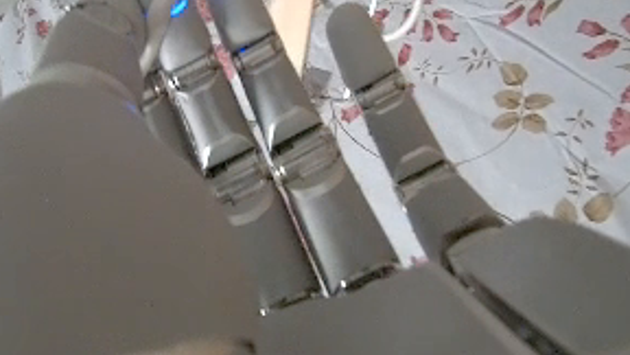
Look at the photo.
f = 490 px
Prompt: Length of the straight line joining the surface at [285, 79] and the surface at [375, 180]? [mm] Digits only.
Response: 388

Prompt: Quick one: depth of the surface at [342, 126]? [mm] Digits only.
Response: 540

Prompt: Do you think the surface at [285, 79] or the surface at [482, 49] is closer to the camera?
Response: surface at [285, 79]

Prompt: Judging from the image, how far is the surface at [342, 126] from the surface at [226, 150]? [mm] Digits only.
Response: 417

